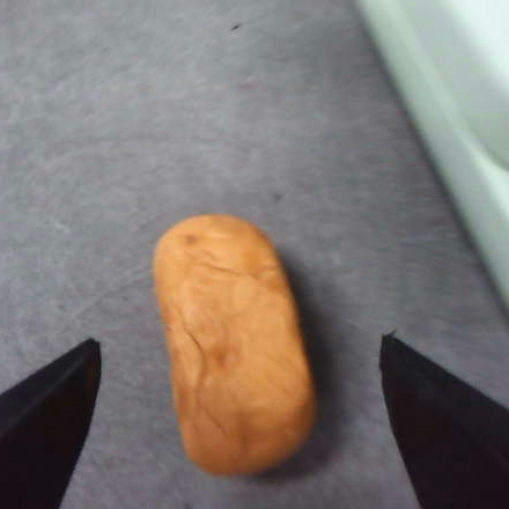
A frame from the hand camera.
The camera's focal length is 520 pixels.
Edge to edge, the potato at (231,341) spans 1.8 in.
From where the picture was taken, the potato at (231,341) is about 6.8 in away.
The maximum extent of the potato at (231,341) is roughly 3.6 in.
